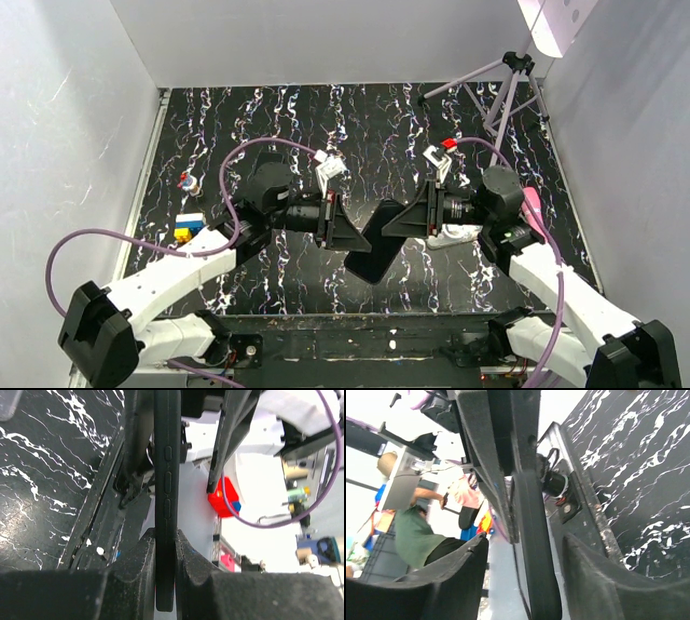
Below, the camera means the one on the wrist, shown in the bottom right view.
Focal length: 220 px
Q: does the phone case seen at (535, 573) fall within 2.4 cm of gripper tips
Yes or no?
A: No
